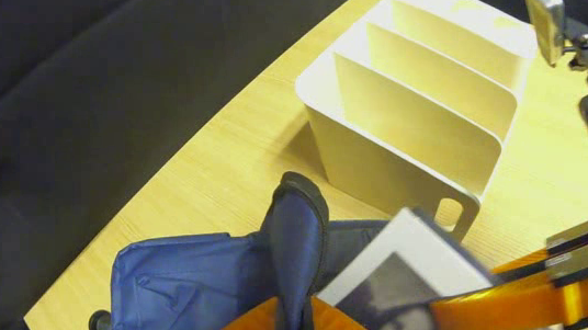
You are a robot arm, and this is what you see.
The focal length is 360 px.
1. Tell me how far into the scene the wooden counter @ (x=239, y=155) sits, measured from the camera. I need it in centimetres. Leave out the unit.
56.1
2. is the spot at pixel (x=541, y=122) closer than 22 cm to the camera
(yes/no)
No
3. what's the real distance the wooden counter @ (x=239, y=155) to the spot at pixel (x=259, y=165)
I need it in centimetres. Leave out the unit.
4.1
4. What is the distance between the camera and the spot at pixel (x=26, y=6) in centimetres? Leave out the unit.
21.5
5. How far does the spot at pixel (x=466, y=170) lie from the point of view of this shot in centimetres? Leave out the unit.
41.9
